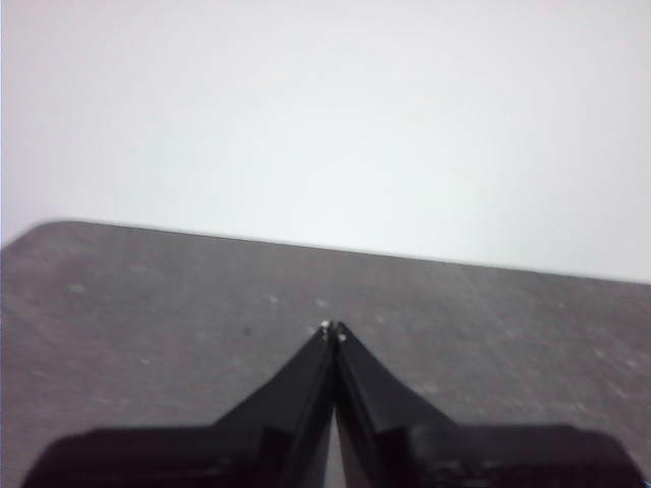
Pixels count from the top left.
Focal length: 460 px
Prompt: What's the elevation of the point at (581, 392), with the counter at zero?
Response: 0.0 in.

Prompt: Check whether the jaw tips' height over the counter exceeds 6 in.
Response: Yes.

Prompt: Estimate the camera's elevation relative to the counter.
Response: 12.0 in.

